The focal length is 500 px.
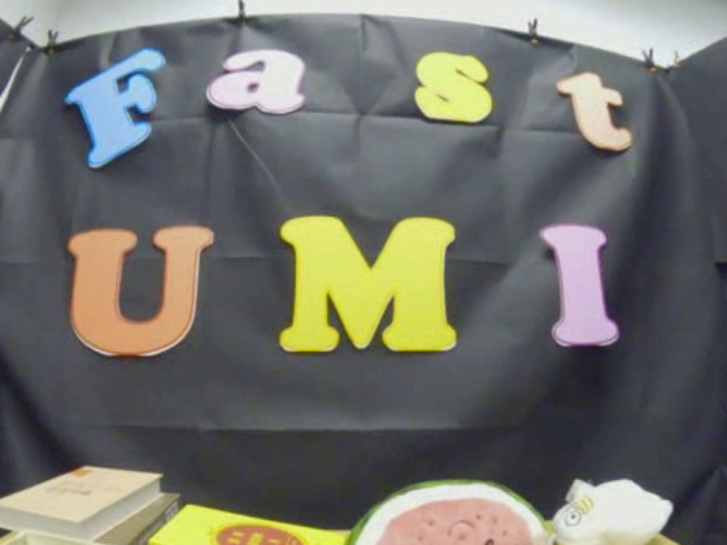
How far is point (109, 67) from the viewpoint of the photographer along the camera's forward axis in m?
1.153

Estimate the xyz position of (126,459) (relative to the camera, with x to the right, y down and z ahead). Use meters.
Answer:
(-0.490, 0.416, 0.869)

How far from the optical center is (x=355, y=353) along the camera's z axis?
983 millimetres

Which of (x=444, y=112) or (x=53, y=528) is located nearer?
(x=53, y=528)

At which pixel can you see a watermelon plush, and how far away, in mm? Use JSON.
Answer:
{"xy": [447, 528], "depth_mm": 596}

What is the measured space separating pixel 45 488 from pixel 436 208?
0.964 m

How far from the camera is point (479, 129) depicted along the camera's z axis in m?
1.133

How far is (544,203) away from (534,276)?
207mm

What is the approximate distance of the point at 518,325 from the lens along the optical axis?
1.012 metres

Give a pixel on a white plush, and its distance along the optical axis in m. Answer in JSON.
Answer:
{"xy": [611, 514], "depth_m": 0.611}

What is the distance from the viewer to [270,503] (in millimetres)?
871

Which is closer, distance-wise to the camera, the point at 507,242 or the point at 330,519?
the point at 330,519

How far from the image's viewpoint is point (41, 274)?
3.181 ft

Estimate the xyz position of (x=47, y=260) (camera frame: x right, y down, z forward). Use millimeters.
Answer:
(-717, -69, 984)

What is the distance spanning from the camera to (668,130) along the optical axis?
1.183 meters

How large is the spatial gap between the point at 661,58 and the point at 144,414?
1.853m

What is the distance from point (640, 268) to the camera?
1076 millimetres

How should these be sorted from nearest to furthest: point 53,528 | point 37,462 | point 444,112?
point 53,528
point 37,462
point 444,112

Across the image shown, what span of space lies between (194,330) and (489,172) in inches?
29.80
